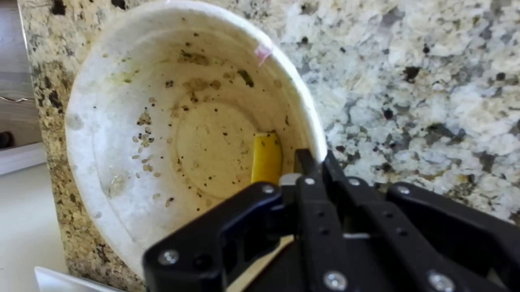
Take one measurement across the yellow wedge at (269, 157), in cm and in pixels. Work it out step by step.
Real size ≈ 2.1 cm
Endpoints: (253, 156), (282, 158)
Size in pixels = sqrt((282 - 253)^2 + (158 - 156)^2) = 29 px
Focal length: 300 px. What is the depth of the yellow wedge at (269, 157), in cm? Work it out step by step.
Distance from the camera = focal length * real size / size in pixels = 300 * 2.1 / 29 = 21.7 cm
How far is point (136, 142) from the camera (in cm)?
24.4
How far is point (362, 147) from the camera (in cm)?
21.2
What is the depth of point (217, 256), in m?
0.087
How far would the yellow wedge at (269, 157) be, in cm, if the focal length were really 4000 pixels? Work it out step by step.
Distance from the camera = focal length * real size / size in pixels = 4000 * 2.1 / 29 = 289.7 cm
